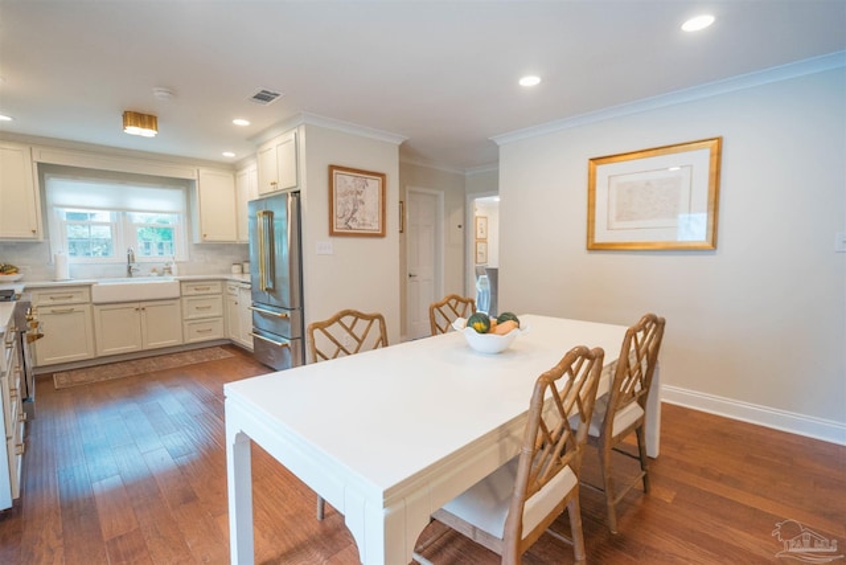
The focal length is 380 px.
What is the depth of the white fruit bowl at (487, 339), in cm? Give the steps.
Opposite edges: (452, 323), (520, 335)
Real size ~ 29.4 cm
Apparent size = sqrt((520 - 452)**2 + (335 - 323)**2) = 69 px
Depth = focal length * real size / apparent size = 380 * 29.4 / 69 = 161.9 cm
